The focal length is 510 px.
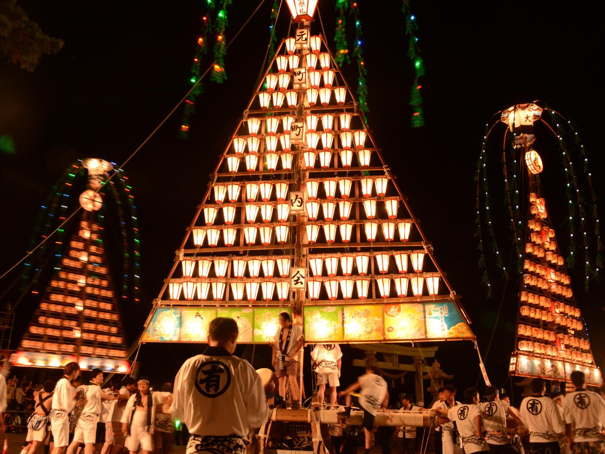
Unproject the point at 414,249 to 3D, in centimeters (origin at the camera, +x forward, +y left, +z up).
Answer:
(1606, -347, -68)

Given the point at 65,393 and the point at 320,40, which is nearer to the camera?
the point at 65,393

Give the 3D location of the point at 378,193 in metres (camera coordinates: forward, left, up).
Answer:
(16.64, -2.43, 1.07)

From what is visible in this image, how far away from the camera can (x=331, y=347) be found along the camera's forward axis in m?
14.4

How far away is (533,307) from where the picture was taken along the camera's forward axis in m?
28.7

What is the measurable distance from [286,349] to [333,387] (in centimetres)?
369

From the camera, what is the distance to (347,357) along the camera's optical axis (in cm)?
3927

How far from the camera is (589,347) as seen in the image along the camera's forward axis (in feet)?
104

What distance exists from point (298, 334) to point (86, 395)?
383 centimetres

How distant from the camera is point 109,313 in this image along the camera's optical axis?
31998 millimetres

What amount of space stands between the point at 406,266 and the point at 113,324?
22834 millimetres

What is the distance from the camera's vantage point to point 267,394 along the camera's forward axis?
8.63m

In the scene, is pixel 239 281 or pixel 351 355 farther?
pixel 351 355

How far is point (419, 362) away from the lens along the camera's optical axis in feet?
82.3

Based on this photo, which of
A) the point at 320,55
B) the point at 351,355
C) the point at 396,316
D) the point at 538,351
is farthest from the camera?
the point at 351,355

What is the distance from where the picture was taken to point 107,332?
104ft

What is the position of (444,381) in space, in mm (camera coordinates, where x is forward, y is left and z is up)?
(26075, -7136, -7739)

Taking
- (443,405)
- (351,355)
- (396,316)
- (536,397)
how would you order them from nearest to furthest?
(536,397) → (443,405) → (396,316) → (351,355)

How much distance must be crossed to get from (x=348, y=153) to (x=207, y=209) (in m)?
5.10

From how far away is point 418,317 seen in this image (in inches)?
596

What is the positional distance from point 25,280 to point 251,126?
17.4 metres

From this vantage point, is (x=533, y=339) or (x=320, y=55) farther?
(x=533, y=339)

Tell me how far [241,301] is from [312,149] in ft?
17.8
